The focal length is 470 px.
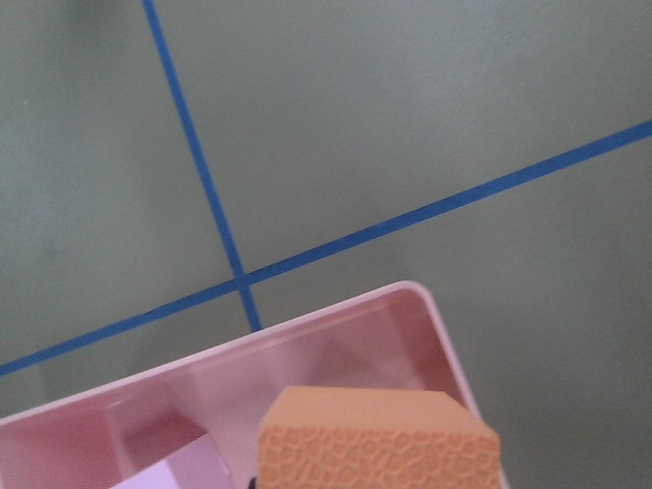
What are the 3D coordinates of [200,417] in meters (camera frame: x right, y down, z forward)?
(-0.104, 0.145, 0.389)

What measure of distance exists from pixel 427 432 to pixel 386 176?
0.265 metres

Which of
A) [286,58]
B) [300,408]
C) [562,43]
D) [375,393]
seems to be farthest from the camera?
[286,58]

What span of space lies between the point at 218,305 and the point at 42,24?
341mm

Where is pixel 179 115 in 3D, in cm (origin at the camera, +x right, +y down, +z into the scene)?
(-13.0, -11.3, 41.8)

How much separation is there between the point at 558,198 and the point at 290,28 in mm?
253

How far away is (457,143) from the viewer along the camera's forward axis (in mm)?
352

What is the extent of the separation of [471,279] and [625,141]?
0.140 meters

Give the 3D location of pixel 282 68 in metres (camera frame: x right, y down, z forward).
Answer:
(-0.037, -0.146, 0.394)

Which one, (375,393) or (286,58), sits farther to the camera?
(286,58)

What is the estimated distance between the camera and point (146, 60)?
0.432 m

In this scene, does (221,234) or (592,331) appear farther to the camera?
(221,234)

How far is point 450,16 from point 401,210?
0.501 feet

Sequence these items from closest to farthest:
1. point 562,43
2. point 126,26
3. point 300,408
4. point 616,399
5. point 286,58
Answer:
point 300,408 < point 616,399 < point 562,43 < point 286,58 < point 126,26

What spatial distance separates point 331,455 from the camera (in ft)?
0.396

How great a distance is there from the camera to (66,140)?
1.479ft

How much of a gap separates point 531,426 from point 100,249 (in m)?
0.386

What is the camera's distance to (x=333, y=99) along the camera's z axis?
38.1 cm

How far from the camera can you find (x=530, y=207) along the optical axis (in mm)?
336

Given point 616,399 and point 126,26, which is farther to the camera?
point 126,26

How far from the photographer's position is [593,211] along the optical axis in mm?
324

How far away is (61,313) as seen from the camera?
1.442 feet

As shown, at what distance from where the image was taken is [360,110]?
37.4 centimetres
